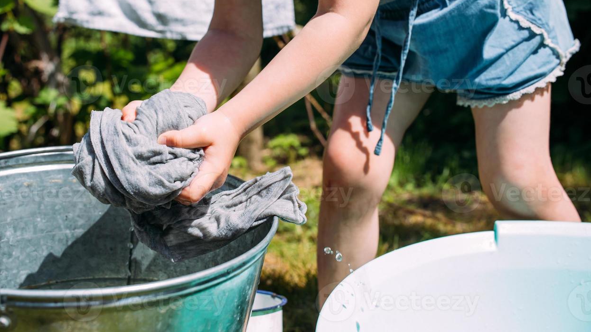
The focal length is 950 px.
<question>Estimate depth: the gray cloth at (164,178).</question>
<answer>99.7 centimeters</answer>
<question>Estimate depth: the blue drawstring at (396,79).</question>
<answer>128.9 centimeters</answer>
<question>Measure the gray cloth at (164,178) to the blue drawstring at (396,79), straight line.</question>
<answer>42.7 centimeters</answer>
